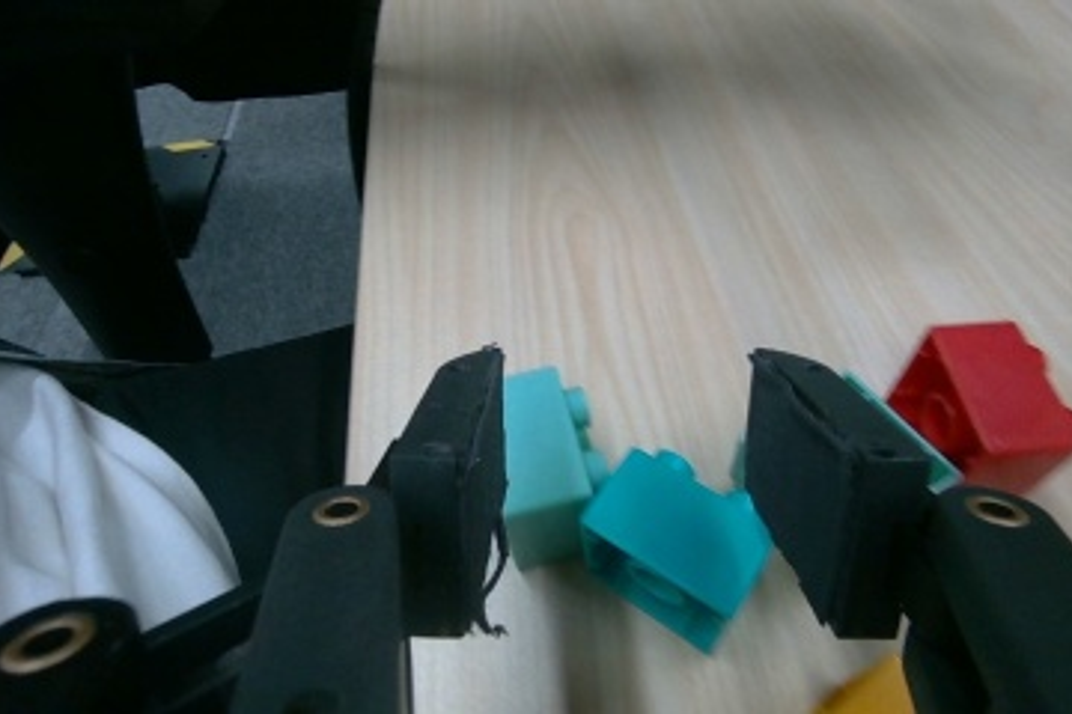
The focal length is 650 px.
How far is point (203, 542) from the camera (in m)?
0.200
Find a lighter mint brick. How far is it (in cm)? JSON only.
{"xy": [546, 459], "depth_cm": 12.7}
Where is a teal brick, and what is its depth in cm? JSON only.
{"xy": [677, 542], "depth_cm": 11.8}
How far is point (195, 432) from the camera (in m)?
0.247
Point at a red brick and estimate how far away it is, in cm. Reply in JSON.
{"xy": [987, 397], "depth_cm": 13.0}
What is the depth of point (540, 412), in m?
0.134
